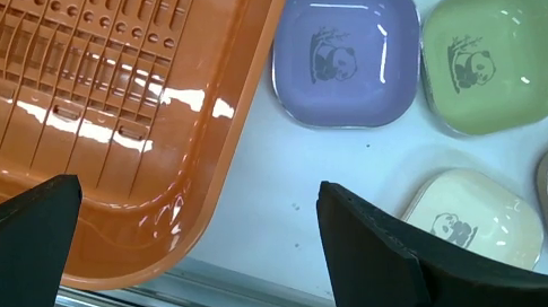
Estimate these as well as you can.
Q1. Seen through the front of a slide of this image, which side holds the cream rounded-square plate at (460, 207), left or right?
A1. Right.

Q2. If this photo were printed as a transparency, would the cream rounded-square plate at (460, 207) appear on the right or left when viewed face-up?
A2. Right.

